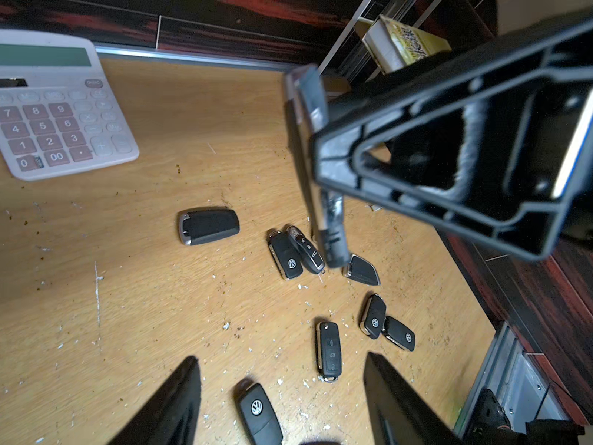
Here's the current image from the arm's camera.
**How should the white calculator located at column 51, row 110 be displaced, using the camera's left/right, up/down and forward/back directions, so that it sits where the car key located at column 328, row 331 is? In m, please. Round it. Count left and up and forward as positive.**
[-0.32, -0.26, +0.07]

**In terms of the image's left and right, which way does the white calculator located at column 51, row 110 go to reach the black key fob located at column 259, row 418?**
right

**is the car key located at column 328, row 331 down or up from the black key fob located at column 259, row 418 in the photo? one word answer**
up

